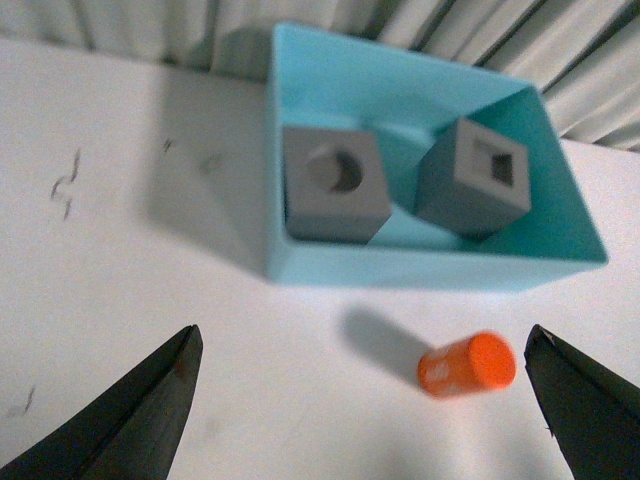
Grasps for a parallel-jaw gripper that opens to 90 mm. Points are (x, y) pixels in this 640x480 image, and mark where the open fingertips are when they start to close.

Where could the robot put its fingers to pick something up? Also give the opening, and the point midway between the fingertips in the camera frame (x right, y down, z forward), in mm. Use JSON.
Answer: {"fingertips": [[456, 326], [485, 406]], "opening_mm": 68, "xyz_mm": [128, 101, 336]}

